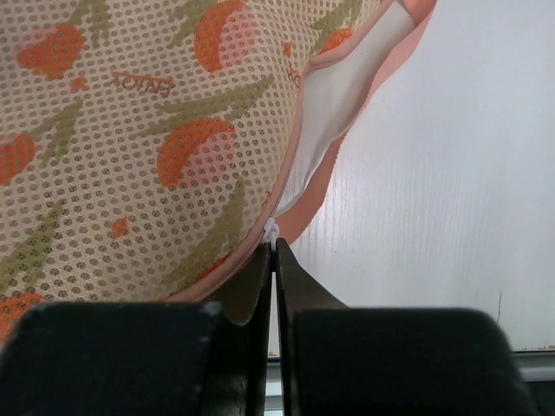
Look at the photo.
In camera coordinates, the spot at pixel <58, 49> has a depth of 12 cm.
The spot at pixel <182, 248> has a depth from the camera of 12 cm.
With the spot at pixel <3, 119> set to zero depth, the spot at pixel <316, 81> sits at 8 cm.
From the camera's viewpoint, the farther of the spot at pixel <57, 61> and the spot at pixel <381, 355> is the spot at pixel <57, 61>.
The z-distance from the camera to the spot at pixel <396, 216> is 21 cm.
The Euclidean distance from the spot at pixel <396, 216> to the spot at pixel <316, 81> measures 9 cm.
